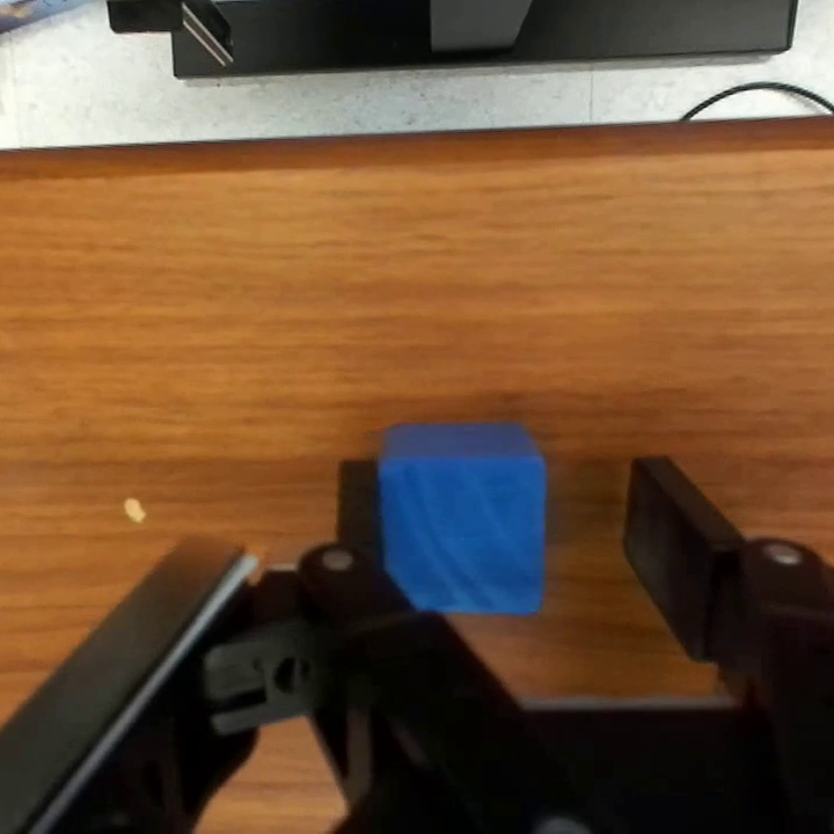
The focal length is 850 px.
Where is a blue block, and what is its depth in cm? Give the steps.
Location: (461, 473)
Edges: (462, 424), (462, 612)
Size in the image = 612 - 424 = 188 px
Physical size ≈ 3.7 cm
Distance from the camera = focal length × physical size / size in the image = 850 × 3.7 / 188 = 16.7 cm
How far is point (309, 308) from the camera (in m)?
0.179
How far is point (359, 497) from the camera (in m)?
0.145
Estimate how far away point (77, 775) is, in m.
0.083
